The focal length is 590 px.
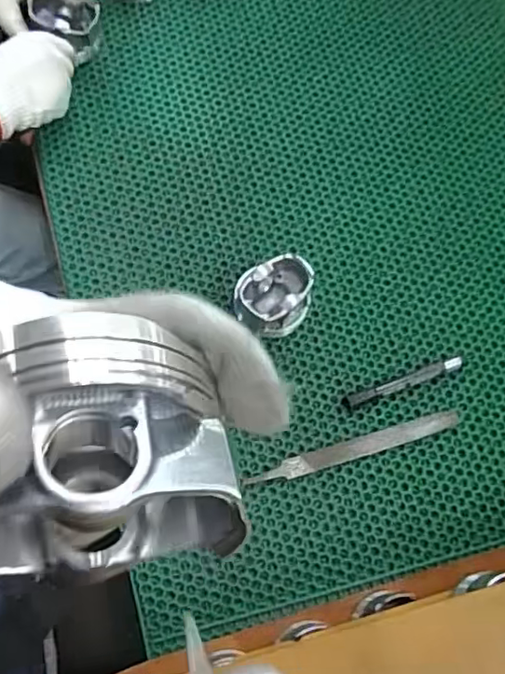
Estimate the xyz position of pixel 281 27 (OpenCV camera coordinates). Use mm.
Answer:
(34, -400, 826)

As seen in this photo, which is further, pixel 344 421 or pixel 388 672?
pixel 344 421

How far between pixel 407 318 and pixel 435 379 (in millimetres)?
78

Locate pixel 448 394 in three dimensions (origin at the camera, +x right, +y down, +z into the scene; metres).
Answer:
(0.208, 0.067, 0.651)

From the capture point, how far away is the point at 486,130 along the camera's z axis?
31.57 inches

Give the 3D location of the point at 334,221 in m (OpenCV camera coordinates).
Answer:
(0.093, -0.131, 0.723)

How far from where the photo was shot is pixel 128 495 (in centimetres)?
13.1

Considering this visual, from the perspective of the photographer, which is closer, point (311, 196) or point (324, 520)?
point (324, 520)

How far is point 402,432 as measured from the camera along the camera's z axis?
62.9 centimetres

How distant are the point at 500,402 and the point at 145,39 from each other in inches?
24.34

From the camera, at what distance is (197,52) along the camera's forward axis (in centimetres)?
78.8

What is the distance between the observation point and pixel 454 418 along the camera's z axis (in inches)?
25.30

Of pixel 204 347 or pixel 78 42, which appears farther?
pixel 78 42

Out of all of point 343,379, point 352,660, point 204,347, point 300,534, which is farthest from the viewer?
point 343,379

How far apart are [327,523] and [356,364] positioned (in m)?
0.17

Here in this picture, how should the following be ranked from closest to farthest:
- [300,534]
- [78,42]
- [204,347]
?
1. [204,347]
2. [300,534]
3. [78,42]

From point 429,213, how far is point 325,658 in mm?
518

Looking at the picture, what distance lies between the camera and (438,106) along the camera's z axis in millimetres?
809

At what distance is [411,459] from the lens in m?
0.62

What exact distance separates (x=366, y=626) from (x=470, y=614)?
8.4 cm

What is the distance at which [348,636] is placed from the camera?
0.45 metres

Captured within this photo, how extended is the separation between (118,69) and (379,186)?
0.36 metres

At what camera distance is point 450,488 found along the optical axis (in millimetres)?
617
